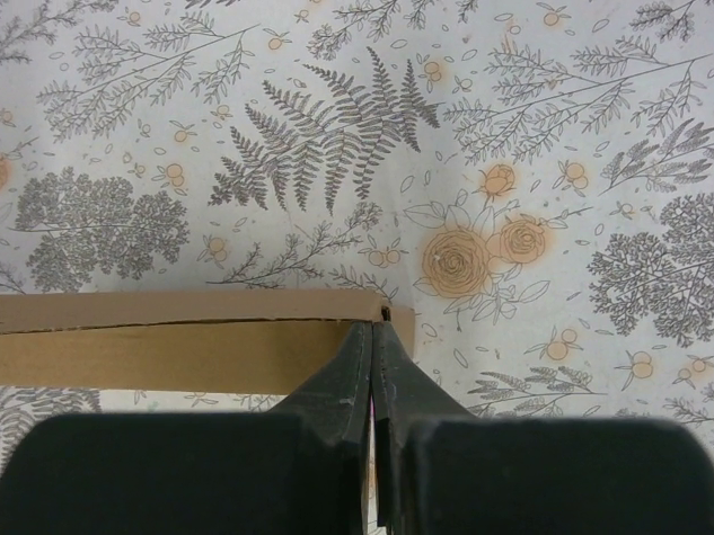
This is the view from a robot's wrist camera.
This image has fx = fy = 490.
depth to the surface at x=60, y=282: 0.339 metres
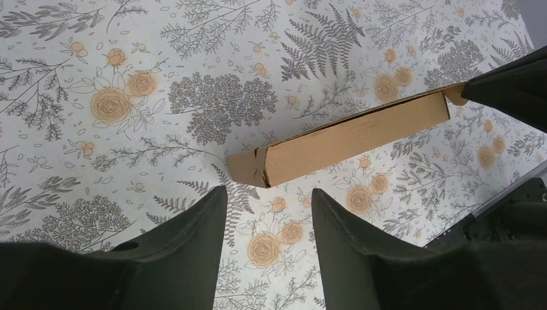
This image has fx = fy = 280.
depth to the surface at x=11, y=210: 0.265 metres
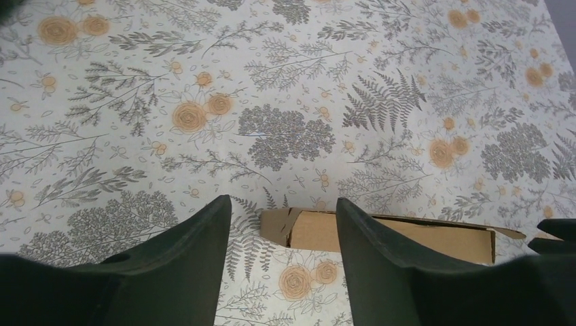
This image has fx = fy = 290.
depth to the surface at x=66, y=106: 0.327 metres
